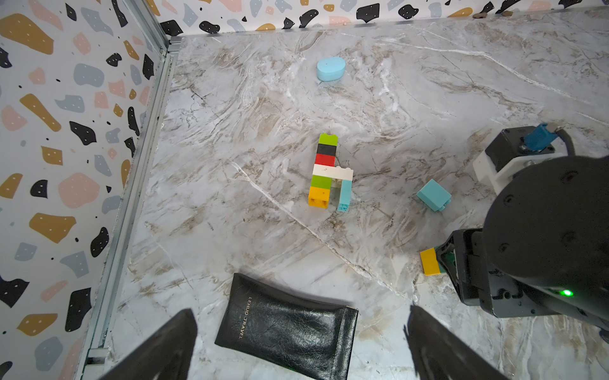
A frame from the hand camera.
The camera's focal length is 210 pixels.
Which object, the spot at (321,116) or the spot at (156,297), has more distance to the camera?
The spot at (321,116)
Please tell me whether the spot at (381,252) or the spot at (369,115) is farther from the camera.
The spot at (369,115)
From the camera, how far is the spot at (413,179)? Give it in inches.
14.6 in
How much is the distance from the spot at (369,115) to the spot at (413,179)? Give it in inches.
5.8 in
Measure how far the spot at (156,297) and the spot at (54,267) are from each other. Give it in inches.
6.0 in
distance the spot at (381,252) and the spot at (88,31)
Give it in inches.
24.1 in
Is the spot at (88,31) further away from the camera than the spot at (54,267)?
Yes
